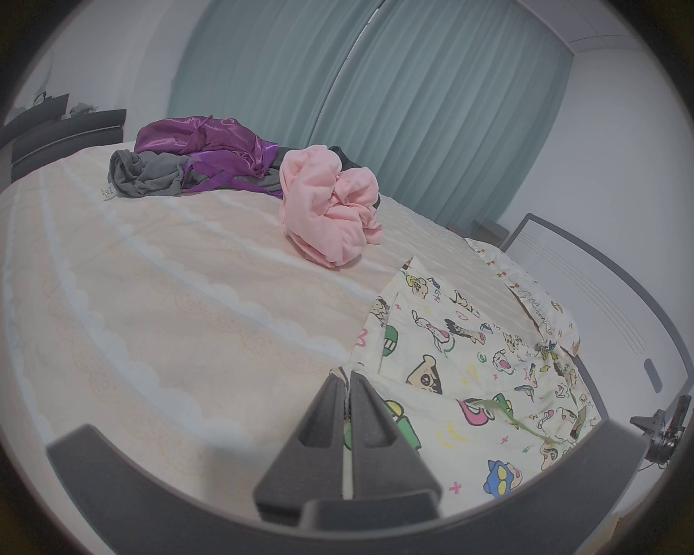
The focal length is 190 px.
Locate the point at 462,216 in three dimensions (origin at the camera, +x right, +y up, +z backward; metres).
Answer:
(0.983, 0.509, -1.384)

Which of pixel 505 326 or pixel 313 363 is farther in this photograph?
pixel 505 326

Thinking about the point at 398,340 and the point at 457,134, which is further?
the point at 457,134

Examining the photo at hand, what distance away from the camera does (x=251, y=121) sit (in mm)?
1090

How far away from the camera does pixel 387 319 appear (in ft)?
0.570

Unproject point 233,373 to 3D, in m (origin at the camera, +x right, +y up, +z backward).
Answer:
(-0.063, -0.054, -0.088)

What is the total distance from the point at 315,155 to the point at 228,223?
0.134 meters

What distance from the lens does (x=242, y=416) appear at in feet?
0.242

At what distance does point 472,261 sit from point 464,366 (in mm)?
682

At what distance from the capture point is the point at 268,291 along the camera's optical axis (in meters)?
0.145

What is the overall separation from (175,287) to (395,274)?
0.246 m

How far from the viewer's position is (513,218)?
1113mm

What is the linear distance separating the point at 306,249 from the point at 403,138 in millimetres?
1386

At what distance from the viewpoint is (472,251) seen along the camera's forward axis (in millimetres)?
832

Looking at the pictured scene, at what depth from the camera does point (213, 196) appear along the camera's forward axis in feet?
0.764

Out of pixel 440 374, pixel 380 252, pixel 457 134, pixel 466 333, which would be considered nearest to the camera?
pixel 440 374

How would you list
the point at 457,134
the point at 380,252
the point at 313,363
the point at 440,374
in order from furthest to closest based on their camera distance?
1. the point at 457,134
2. the point at 380,252
3. the point at 440,374
4. the point at 313,363

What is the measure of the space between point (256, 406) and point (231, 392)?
16 mm

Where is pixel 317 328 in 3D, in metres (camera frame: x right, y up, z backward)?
(-0.021, -0.039, -0.138)

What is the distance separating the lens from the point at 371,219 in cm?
26.7

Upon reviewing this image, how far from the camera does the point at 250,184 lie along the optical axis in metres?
0.293

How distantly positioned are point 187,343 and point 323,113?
5.055ft

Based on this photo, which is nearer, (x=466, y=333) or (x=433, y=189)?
(x=466, y=333)
